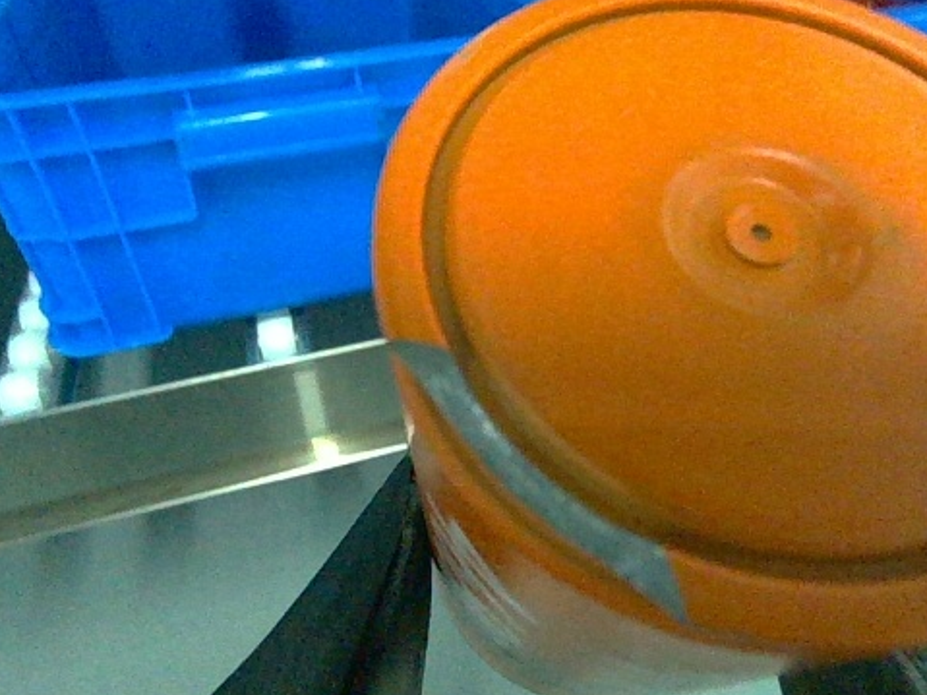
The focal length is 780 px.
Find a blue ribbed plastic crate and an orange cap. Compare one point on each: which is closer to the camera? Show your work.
Blue ribbed plastic crate: pixel (289, 2), depth: about 75.2 cm
Orange cap: pixel (749, 273), depth: about 6.3 cm
Compare the depths: 6.3 < 75.2
Answer: orange cap
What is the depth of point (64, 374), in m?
0.47
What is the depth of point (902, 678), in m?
0.07
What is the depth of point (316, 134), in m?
0.39
